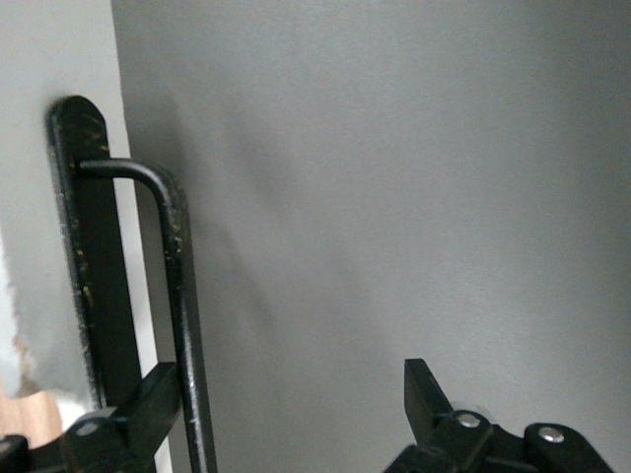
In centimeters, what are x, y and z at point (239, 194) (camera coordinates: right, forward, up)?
(-5.9, 28.4, 3.4)

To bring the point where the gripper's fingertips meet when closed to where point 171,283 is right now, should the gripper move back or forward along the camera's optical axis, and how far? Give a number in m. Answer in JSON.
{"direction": "back", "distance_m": 0.025}

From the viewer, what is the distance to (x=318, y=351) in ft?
1.011

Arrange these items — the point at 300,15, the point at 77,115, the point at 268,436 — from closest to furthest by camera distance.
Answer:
1. the point at 77,115
2. the point at 300,15
3. the point at 268,436

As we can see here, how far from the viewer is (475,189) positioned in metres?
0.280

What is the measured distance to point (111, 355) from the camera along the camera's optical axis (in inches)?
5.75

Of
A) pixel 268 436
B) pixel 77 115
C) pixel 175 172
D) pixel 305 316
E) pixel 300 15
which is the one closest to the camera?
pixel 77 115

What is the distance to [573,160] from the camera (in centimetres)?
27.5

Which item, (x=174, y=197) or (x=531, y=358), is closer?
(x=174, y=197)

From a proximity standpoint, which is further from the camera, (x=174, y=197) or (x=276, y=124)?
(x=276, y=124)

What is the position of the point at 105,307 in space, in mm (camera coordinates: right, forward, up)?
(-81, 144, -25)

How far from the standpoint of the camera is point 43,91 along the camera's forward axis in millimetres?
124

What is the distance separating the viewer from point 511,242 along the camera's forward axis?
288mm

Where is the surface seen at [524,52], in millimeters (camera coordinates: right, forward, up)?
(142, 261, 130)

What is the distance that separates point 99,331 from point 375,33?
0.800ft

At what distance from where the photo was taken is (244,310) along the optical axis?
0.302 meters

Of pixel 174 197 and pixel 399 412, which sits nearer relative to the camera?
pixel 174 197

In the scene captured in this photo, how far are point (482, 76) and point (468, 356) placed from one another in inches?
8.37

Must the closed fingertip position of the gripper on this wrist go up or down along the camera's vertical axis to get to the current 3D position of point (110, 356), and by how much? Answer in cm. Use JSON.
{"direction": "up", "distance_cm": 1.8}

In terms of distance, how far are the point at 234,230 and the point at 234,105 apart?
0.090 m

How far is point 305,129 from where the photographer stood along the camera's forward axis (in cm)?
27.3

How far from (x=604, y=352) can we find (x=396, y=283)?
18.0 cm

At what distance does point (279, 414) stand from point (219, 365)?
6.6cm

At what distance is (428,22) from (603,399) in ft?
1.076

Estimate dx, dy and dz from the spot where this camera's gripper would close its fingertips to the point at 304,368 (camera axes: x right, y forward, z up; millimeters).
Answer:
(-1, 147, -42)

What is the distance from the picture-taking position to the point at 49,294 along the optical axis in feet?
0.396

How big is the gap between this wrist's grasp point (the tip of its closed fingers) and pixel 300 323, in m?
0.140
